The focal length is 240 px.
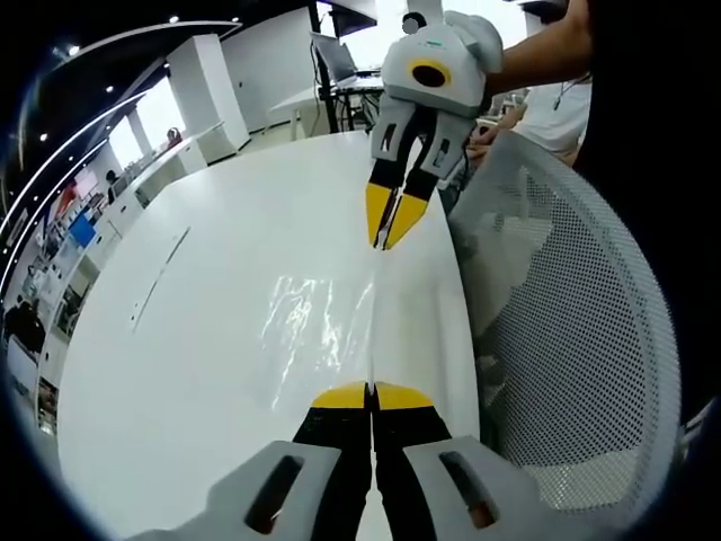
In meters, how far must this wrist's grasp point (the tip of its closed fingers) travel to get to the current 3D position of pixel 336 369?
0.122

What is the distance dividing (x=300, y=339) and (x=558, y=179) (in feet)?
1.095

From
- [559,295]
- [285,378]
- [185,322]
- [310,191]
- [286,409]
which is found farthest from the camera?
[310,191]

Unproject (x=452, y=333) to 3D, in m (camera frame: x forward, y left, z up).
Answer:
(0.237, -0.093, -0.067)

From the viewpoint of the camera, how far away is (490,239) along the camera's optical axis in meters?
0.270

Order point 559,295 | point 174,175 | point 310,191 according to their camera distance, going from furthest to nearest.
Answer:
point 174,175 → point 310,191 → point 559,295

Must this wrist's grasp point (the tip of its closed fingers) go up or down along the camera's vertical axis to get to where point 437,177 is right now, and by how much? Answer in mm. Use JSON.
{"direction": "up", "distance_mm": 125}

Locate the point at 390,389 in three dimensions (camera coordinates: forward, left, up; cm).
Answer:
(9.1, -1.0, -5.0)

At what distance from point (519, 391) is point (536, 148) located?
261 mm

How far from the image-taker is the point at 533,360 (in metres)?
0.176

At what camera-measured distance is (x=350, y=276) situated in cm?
30.7

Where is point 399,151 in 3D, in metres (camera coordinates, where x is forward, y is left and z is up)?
(0.177, -0.027, 0.097)

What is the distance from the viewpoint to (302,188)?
1.571 ft

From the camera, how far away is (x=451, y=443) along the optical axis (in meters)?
0.052

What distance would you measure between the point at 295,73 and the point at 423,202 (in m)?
4.899

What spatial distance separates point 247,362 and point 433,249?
28.1cm

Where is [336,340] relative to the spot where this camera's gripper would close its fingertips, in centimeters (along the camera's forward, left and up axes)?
(12.8, 3.0, -2.7)

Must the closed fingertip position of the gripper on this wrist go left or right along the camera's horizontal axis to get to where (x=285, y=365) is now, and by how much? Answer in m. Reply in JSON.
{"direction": "left", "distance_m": 0.086}

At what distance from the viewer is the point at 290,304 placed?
29.1 centimetres

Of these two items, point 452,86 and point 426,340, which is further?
point 426,340

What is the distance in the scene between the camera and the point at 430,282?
11.14 inches

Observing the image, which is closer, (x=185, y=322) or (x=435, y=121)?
(x=435, y=121)

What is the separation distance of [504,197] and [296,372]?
0.317 metres

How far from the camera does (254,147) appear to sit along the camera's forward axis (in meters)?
3.366

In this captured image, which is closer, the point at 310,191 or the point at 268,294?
the point at 268,294

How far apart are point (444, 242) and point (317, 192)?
0.277 m

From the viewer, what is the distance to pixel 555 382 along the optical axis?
140 mm
